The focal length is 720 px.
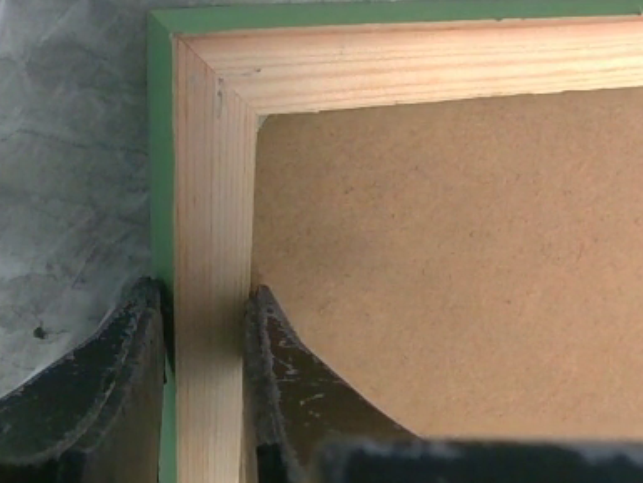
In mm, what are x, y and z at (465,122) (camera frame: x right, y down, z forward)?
(29, -25, 152)

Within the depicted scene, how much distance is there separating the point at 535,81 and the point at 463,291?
5.4 cm

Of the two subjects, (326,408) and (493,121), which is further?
(493,121)

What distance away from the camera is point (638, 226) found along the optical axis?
0.189 m

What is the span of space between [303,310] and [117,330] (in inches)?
2.19

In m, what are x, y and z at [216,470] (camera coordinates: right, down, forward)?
(-0.023, 0.050, 0.158)

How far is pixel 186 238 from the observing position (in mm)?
127

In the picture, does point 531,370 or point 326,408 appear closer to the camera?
point 326,408

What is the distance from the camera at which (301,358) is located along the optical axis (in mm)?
102

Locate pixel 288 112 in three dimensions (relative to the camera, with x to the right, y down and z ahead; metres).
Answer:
(-0.006, -0.022, 0.124)

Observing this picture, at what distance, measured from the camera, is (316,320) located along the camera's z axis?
16.1 centimetres

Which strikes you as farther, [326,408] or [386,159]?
[386,159]

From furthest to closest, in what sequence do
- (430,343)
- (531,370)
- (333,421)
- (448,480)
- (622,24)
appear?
(531,370), (430,343), (622,24), (333,421), (448,480)

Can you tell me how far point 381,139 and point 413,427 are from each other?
0.082 meters

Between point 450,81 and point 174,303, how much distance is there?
0.214 ft

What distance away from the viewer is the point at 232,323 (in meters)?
0.140

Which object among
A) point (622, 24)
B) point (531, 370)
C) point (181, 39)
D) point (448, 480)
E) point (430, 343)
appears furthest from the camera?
point (531, 370)

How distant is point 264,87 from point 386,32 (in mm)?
24

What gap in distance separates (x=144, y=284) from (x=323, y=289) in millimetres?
40

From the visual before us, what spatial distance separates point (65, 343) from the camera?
150mm

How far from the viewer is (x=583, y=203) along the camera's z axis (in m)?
0.177

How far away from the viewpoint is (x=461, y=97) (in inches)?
5.40

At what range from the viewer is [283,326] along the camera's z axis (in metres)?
0.117
